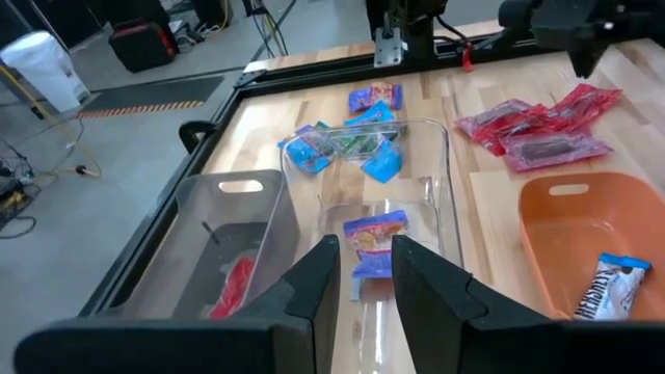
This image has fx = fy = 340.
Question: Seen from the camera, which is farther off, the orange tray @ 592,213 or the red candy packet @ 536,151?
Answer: The red candy packet.

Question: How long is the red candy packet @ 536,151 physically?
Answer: About 10.6 centimetres.

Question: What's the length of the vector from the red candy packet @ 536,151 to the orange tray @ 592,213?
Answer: About 11.2 centimetres.

